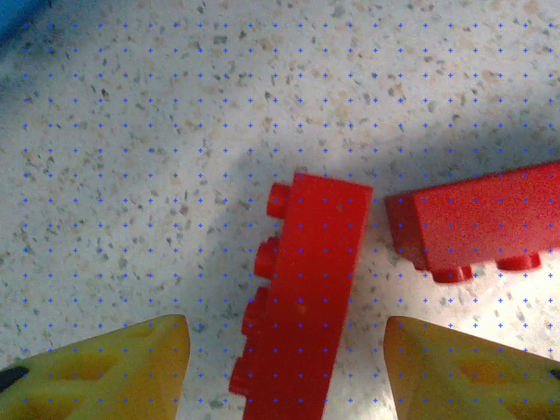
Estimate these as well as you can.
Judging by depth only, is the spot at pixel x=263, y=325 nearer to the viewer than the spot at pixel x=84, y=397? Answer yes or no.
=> No.
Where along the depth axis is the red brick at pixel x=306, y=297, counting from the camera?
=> Roughly 8.1 cm.
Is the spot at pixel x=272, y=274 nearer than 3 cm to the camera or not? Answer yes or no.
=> No.
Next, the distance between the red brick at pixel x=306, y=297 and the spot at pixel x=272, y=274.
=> Roughly 1.0 cm.
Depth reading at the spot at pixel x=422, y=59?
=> Roughly 10.8 cm.
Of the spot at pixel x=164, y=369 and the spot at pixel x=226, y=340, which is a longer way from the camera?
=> The spot at pixel x=226, y=340.
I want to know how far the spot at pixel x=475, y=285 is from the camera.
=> Roughly 10.7 cm.
